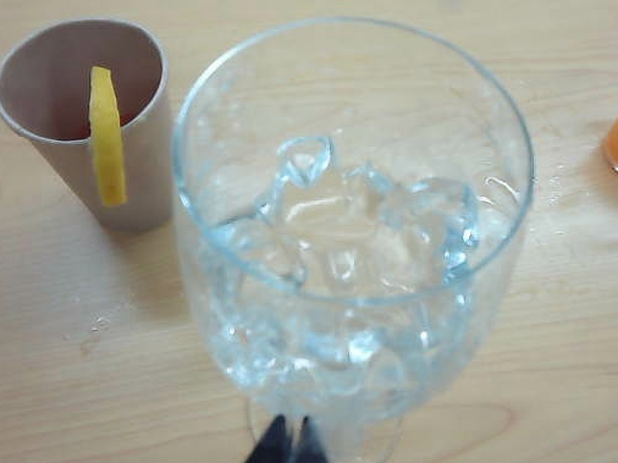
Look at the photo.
depth from camera for the bright yellow strip
(in inches)
(Use 'unknown' if it's out of view.)
8.0

